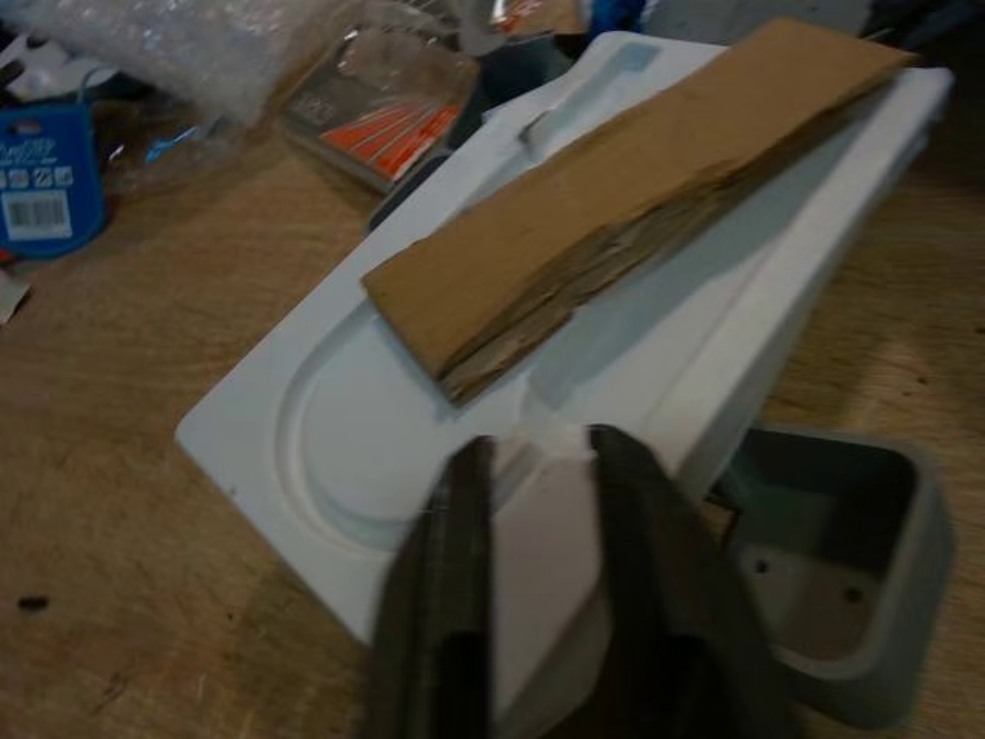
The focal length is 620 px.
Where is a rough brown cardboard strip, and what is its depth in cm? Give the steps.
Position in the image: (616, 202)
Edges: (406, 345), (831, 34)
Size in the image = √((831 − 406)² + (345 − 34)²) = 527 px
True size ≈ 13.8 cm
Distance from the camera = focal length × true size / size in the image = 620 × 13.8 / 527 = 16.2 cm
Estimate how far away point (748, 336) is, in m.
0.12
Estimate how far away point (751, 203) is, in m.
0.15
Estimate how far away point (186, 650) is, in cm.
19.8
